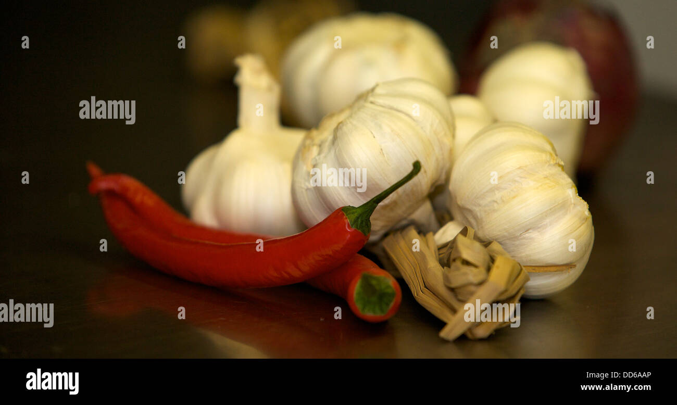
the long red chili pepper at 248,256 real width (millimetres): 14
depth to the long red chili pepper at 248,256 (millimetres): 341
